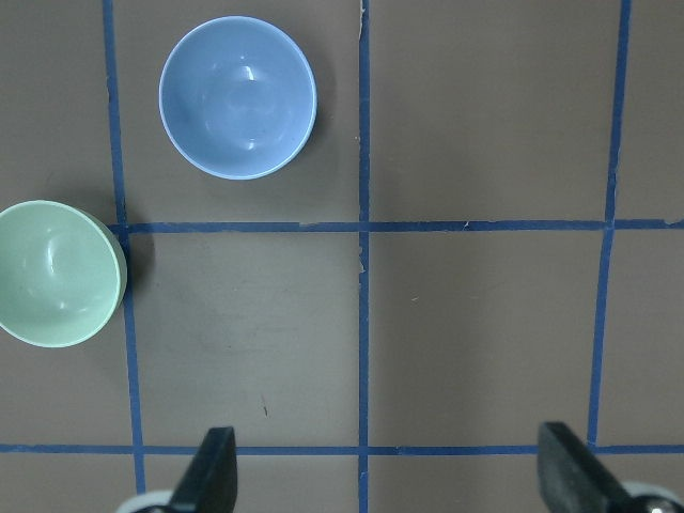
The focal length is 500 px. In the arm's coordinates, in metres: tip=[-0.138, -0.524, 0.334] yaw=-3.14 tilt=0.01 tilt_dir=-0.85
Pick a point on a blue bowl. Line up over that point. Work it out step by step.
Blue bowl: pixel (236, 84)
Spot straight below the gripper: (362, 280)
Offset right in the image ≈ -0.114 m
Offset up in the image ≈ 0.189 m
Image right, in the arm's axes = (cos(yaw), sin(yaw)) = (cos(-3.14), sin(-3.14)) = (-1.000, -0.002)
Image up, in the arm's axes = (-sin(yaw), cos(yaw)) = (0.002, -1.000)
Move = offset right × image right + offset up × image up = -0.114 × (-1.000, -0.002) + 0.189 × (0.002, -1.000) = (0.114, -0.189) m
Goal = tip + move = (-0.138, -0.524) + (0.114, -0.189) = (-0.024, -0.713) m
Distance to move = √(0.114² + (-0.189)²) = 0.221 m
Lined up before moving (within 0.02 m)? 0.221 ≥ 0.02, so no
